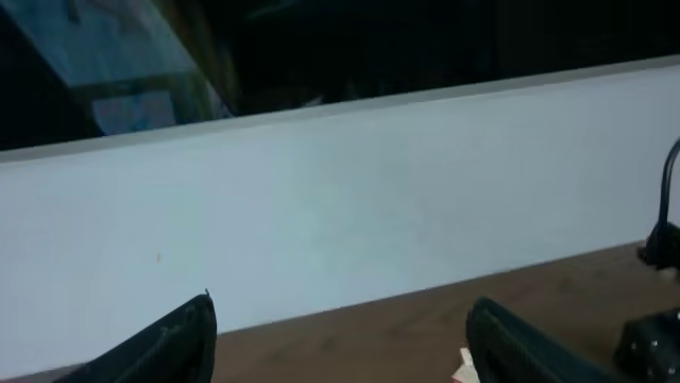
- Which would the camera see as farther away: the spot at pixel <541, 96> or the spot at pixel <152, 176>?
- the spot at pixel <541, 96>
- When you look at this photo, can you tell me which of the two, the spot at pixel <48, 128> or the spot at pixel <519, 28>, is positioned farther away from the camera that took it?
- the spot at pixel <519, 28>
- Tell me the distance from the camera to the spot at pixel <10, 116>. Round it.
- 54 cm
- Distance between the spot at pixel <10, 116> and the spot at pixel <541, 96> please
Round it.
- 90 cm
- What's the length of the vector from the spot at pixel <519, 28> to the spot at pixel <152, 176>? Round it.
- 70 cm
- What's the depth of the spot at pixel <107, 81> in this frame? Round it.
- 55 cm
